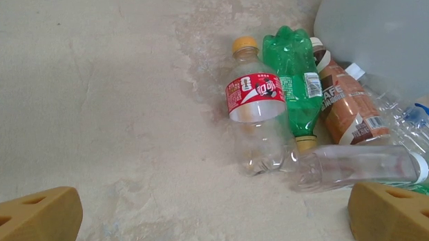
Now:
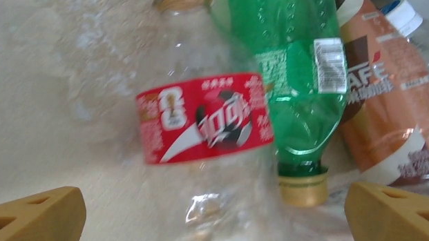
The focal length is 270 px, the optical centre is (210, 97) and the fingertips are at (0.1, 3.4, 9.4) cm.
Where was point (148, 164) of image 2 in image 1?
[233, 109]
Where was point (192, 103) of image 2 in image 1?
[253, 82]
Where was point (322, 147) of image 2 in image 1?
[313, 123]
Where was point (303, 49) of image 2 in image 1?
[300, 78]
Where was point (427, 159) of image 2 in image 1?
[364, 127]
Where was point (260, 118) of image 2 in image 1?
[280, 92]
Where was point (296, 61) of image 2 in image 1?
[296, 84]
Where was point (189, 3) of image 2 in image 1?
[248, 53]
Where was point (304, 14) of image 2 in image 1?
[299, 63]
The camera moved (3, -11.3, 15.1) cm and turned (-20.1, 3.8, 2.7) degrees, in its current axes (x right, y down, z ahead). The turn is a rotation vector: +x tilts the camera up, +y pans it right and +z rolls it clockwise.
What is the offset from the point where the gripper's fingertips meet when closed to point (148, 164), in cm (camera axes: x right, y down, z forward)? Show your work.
Match in image 1: (233, 109)
Lens distortion: small
Corrected for the turn = (233, 109) rotated by (20.1, -3.8, -2.7) degrees = (214, 11)
Disparity in y = 11 - 164 = -153 px
Pixels from centre = 11 - 97 = -86 px
Depth = (focal length * move down - pixels from centre * move ahead) / disparity = (270 * (-11.3) - (-86) * 15.1) / (-153) = (-3051 - (-1298.6)) / (-153) = -1752.4 / (-153) = 11.5 cm
Right of the camera = (x - centre x) * depth / focal length = (148 - 210) * 11.5 / 270 = -2.6 cm
Down from the camera = (y - centre y) * depth / focal length = (164 - 97) * 11.5 / 270 = 2.9 cm
From the fingertips = (right, down, depth) - fingertips = (-2.6, 2.9, 11.5) - (0.1, 3.4, 9.4) = (-2.7, -0.5, 2.1) cm
Between the fingers? no
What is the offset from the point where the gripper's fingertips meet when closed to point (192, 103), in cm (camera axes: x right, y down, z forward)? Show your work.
Match in image 1: (253, 82)
Lens distortion: small
Corrected for the turn = (253, 82) rotated by (20.1, -3.8, -2.7) degrees = (234, -20)
Disparity in y = -20 - 103 = -123 px
Pixels from centre = -20 - 97 = -117 px
Depth = (focal length * move down - pixels from centre * move ahead) / disparity = (270 * (-11.3) - (-117) * 15.1) / (-123) = (-3051 - (-1766.7)) / (-123) = -1284.3 / (-123) = 10.4 cm
Right of the camera = (x - centre x) * depth / focal length = (192 - 210) * 10.4 / 270 = -0.7 cm
Down from the camera = (y - centre y) * depth / focal length = (103 - 97) * 10.4 / 270 = 0.2 cm
From the fingertips = (right, down, depth) - fingertips = (-0.7, 0.2, 10.4) - (0.1, 3.4, 9.4) = (-0.8, -3.2, 1.0) cm
Between the fingers? no
